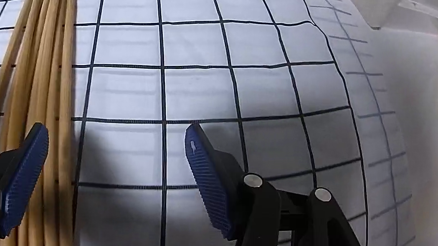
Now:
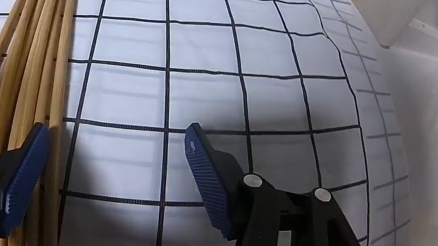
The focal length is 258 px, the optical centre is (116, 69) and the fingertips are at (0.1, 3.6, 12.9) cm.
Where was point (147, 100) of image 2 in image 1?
[145, 96]
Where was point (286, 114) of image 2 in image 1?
[276, 100]
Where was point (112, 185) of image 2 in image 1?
[118, 174]
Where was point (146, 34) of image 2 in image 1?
[141, 36]
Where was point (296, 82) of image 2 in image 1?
[285, 70]
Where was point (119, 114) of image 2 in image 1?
[121, 110]
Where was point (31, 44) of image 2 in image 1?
[37, 54]
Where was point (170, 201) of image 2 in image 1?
[172, 185]
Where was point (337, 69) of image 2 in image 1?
[325, 54]
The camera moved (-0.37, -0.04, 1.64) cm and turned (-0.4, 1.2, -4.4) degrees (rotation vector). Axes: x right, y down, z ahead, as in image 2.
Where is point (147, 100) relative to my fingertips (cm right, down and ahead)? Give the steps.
In image 1: (145, 96)
Lens distortion: too large to triangulate
Depth by eye: about 14.2 cm
Right of the camera = (x - centre x) * depth / focal length = (147 - 116) * 14.2 / 258 = 1.7 cm
Down from the camera = (y - centre y) * depth / focal length = (100 - 69) * 14.2 / 258 = 1.7 cm
Offset = (right, down, depth) - fingertips = (1.7, 1.7, 14.2) - (0.1, 3.6, 12.9) = (1.6, -1.9, 1.3) cm
Between the fingers? no
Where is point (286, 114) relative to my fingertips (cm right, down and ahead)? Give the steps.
In image 1: (276, 100)
Lens distortion: too large to triangulate
Depth by eye: about 13.0 cm
Right of the camera: about 10.3 cm
Down from the camera: about 2.8 cm
Offset = (right, down, depth) - fingertips = (10.3, 2.8, 13.0) - (0.1, 3.6, 12.9) = (10.2, -0.8, 0.1) cm
Between the fingers? no
